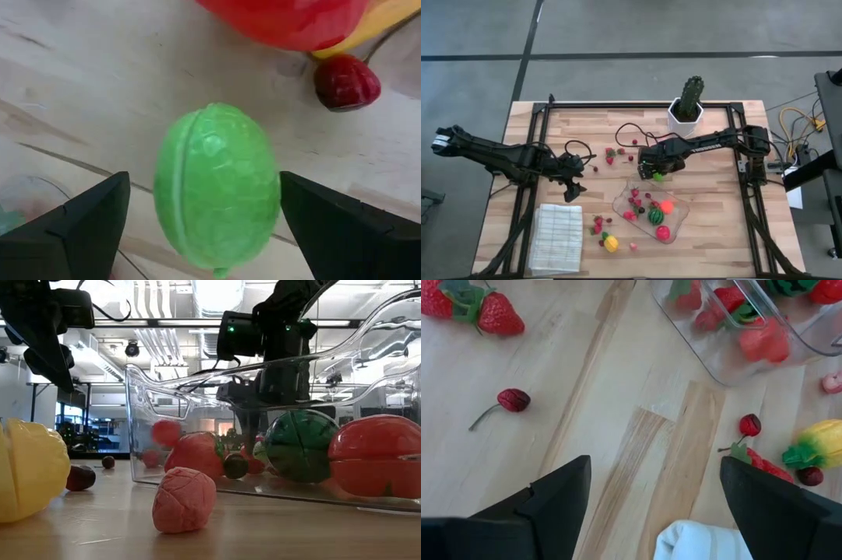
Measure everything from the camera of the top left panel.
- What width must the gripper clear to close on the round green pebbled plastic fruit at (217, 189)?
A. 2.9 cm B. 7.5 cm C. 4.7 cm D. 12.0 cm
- C
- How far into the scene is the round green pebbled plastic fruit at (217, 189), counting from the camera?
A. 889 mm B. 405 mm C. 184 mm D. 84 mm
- D
